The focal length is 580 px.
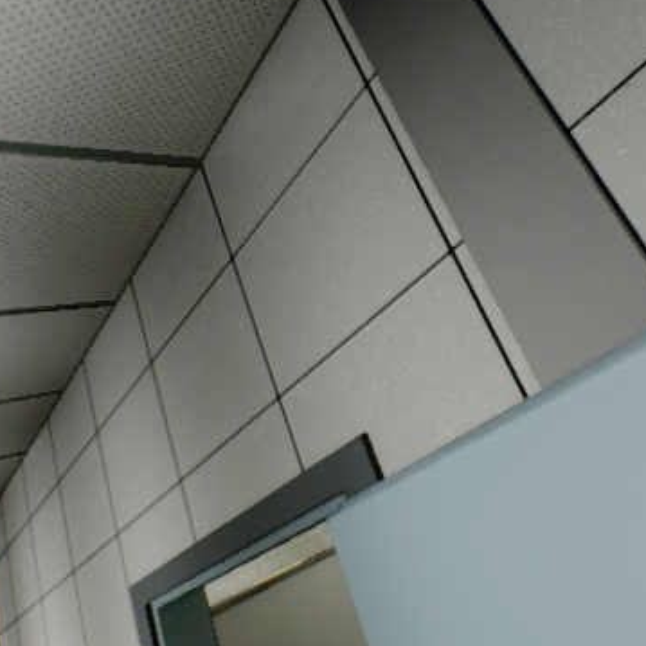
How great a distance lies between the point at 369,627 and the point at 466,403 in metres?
0.56

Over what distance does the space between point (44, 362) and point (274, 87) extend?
2.06 metres

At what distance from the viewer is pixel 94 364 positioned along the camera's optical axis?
3.16m

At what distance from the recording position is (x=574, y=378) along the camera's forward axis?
894 mm

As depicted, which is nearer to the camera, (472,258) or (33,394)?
(472,258)

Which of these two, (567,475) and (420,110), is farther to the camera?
(420,110)

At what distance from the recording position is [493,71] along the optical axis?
3.34 feet

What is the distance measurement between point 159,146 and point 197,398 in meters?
0.91

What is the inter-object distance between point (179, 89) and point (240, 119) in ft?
0.71

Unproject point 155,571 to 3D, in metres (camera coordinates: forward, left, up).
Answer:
(2.63, 0.63, -0.96)

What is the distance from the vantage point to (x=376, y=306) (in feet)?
4.65

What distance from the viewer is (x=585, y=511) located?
0.85 m

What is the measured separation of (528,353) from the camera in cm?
105

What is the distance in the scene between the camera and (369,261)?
1418 mm

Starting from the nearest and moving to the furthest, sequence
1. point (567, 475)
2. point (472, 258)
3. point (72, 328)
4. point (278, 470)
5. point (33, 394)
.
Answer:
point (567, 475)
point (472, 258)
point (278, 470)
point (72, 328)
point (33, 394)

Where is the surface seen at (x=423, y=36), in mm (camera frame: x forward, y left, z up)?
(1148, -217, 619)

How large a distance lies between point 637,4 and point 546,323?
57 centimetres

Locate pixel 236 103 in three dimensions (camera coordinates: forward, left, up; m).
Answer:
(1.84, 0.27, 0.72)

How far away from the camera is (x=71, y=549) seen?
367 cm

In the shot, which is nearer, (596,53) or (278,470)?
(596,53)

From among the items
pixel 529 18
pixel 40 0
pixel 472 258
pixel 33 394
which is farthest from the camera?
pixel 33 394

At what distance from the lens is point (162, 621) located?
2.70 metres

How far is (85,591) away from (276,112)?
9.48 feet
